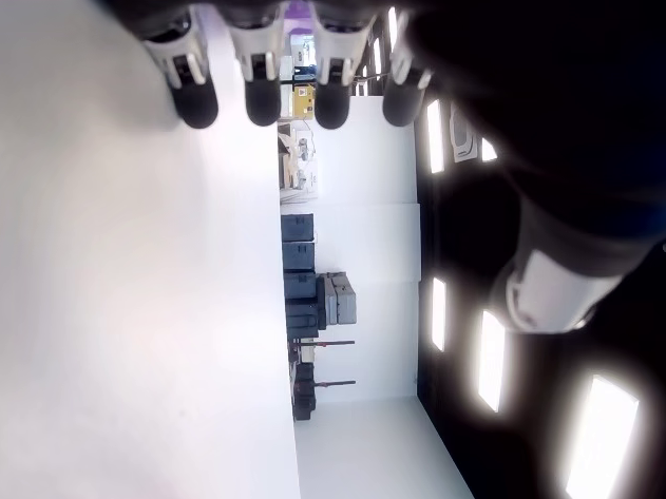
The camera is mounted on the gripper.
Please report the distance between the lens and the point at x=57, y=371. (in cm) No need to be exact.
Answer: 7
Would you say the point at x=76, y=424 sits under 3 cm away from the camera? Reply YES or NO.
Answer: NO.
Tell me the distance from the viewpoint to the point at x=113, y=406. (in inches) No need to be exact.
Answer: 3
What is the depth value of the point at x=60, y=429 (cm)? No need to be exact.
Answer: 6
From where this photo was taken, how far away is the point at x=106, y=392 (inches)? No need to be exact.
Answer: 3
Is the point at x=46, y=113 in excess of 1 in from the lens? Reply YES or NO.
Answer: YES.
